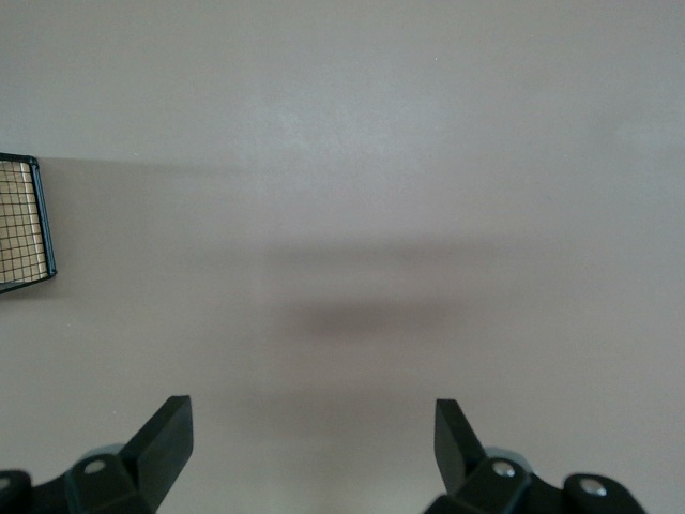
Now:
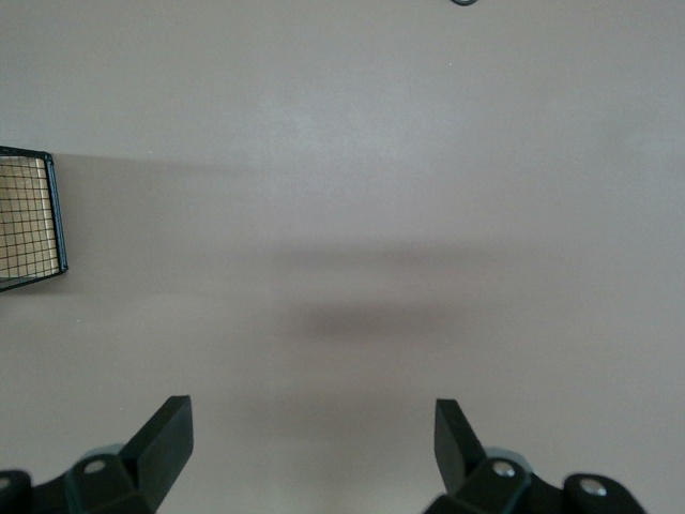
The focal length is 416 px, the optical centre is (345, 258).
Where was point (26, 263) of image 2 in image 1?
[12, 269]
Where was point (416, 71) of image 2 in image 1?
[402, 66]
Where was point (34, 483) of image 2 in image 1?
on the gripper
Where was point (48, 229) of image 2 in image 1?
[35, 234]
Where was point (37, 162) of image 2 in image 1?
[22, 166]
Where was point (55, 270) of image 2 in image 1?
[43, 274]
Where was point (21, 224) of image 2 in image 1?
[7, 229]
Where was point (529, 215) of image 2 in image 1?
[519, 209]
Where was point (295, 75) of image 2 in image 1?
[280, 73]
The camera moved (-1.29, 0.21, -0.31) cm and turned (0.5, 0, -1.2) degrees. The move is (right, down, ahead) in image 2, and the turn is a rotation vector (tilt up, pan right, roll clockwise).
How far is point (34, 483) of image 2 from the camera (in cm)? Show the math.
Same point in image 1: it moves with the camera, so can't triangulate
Depth by eye ~ 60.5 cm
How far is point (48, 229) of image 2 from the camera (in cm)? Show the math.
Same point in image 1: (35, 234)
Lens distortion: small
Corrected for the turn = (35, 234) rotated by (-0.5, 0, 1.2) degrees = (36, 231)
Disparity in x = 36 - 48 = -12 px
Pixels from centre = 36 - 345 = -309 px
Depth = (focal length * move right - pixels from centre * move ahead) / disparity = (416 * (-1.29) - (-309) * (-0.31)) / (-12) = (-536.64 - 95.79) / (-12) = -632.43 / (-12) = 52.7 cm
